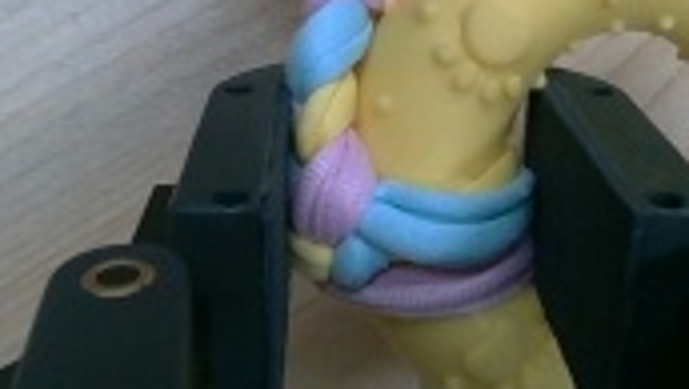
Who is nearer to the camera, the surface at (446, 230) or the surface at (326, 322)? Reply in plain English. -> When the surface at (446, 230) and the surface at (326, 322) are compared by distance to the camera, the closer is the surface at (446, 230).
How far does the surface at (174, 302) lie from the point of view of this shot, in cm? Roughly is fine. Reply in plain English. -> Along the camera's viewing axis, the surface at (174, 302) is 7 cm out.
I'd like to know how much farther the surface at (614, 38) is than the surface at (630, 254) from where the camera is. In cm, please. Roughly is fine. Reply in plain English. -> Measured from the camera, the surface at (614, 38) sits behind the surface at (630, 254) by 7 cm.
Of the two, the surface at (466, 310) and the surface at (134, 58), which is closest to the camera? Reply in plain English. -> Of the two, the surface at (466, 310) and the surface at (134, 58), the one nearest the camera is the surface at (466, 310).
